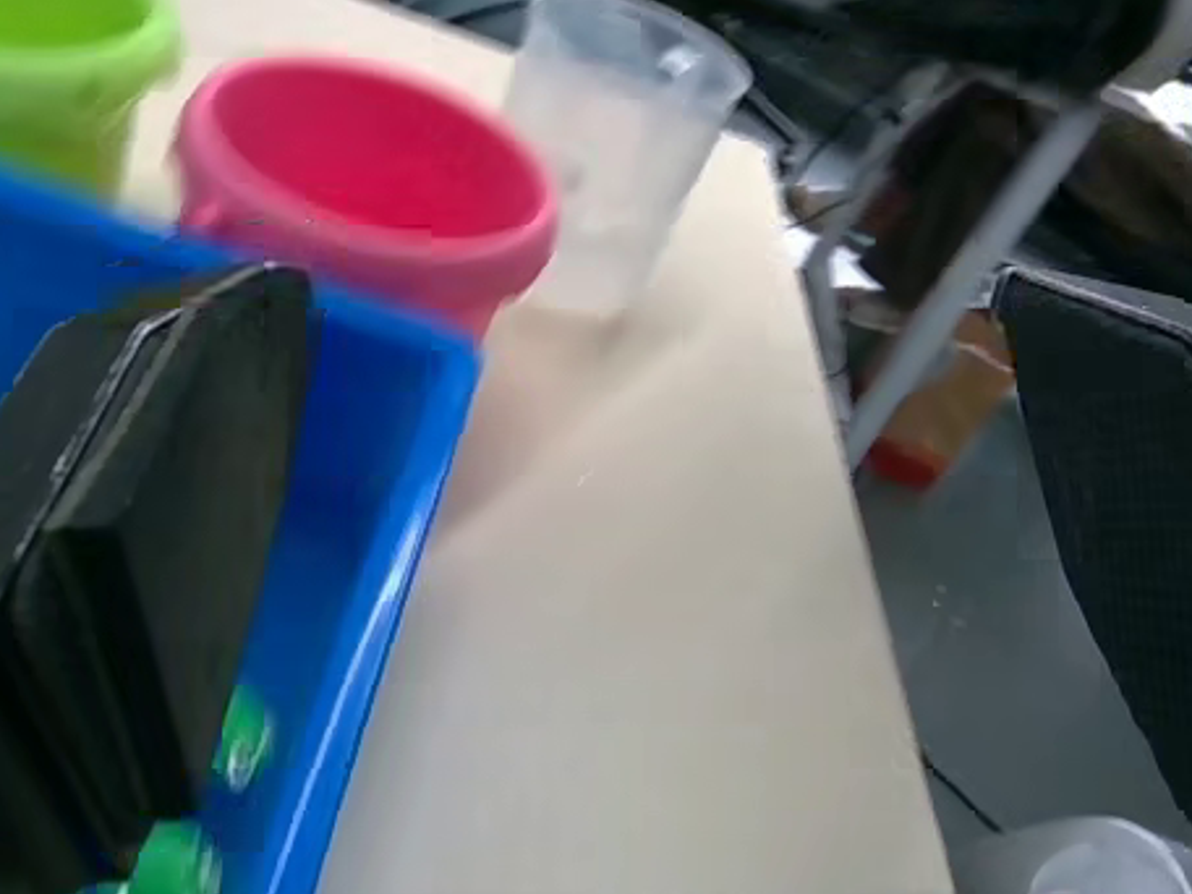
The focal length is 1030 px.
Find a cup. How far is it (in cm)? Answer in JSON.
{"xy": [626, 95], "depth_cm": 38.8}
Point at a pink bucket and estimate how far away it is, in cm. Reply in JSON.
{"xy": [461, 220], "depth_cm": 35.8}
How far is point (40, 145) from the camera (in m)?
0.286
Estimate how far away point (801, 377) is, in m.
0.480
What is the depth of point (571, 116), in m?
0.396
